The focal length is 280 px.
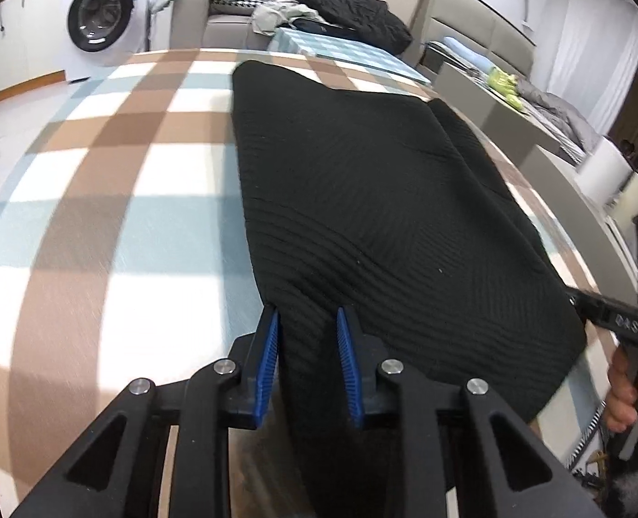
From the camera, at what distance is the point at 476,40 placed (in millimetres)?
1961

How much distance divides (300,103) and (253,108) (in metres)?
0.056

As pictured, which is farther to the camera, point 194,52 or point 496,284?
point 194,52

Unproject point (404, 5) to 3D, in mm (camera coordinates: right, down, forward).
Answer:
(892, -2473, 1832)

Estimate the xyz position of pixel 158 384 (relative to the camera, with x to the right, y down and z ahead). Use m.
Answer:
(-0.082, 0.067, 0.119)

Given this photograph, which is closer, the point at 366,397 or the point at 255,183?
the point at 366,397

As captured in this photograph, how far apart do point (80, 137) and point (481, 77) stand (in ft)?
4.662

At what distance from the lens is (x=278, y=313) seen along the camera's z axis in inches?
4.99

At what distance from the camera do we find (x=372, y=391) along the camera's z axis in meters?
0.072

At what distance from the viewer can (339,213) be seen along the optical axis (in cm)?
18.3

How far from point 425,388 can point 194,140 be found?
27.4 centimetres

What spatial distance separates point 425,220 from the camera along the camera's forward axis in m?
0.217

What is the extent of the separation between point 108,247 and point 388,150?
26.4 cm

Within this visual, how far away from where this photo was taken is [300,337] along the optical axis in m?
0.126

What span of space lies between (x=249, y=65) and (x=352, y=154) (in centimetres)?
24.4

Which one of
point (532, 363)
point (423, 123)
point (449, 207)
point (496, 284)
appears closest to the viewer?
point (532, 363)

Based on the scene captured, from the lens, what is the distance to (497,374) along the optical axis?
145mm

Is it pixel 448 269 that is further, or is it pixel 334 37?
pixel 334 37

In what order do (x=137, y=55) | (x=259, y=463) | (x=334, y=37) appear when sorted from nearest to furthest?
1. (x=259, y=463)
2. (x=137, y=55)
3. (x=334, y=37)

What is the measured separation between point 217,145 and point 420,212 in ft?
0.639

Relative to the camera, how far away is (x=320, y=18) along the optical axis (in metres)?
1.340

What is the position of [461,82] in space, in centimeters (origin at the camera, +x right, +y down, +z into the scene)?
(60.2, -71.4, 88.5)

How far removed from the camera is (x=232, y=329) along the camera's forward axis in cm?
15.0
